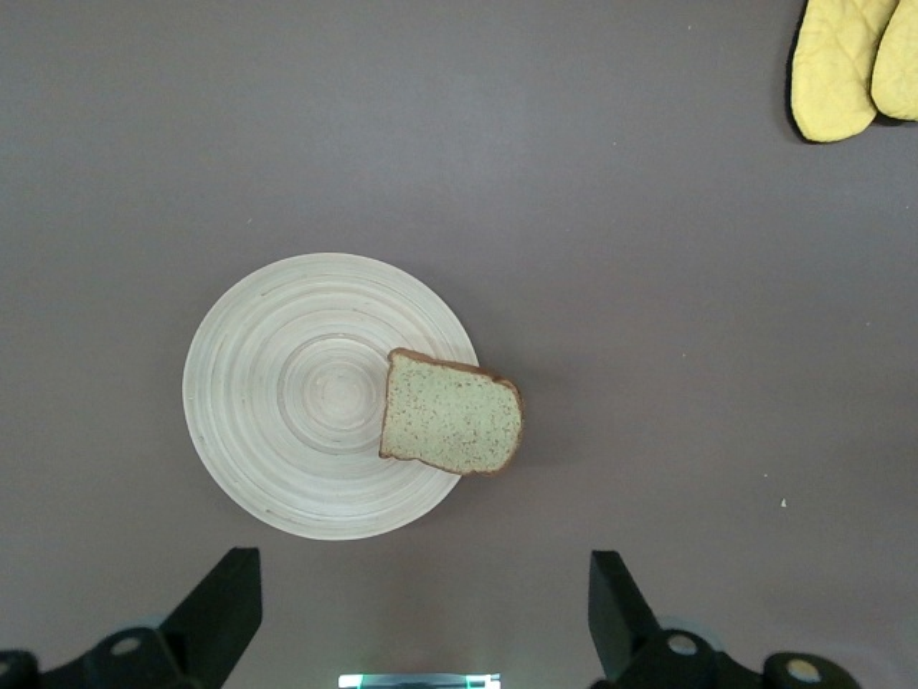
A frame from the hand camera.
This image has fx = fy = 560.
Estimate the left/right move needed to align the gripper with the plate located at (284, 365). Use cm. left by 17.5 cm
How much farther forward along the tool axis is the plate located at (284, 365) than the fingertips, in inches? 16.2 in
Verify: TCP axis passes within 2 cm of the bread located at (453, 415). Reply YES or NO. NO
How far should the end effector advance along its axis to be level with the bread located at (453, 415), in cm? 38.5 cm
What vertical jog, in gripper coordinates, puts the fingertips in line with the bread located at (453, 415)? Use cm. down by 3.6 cm
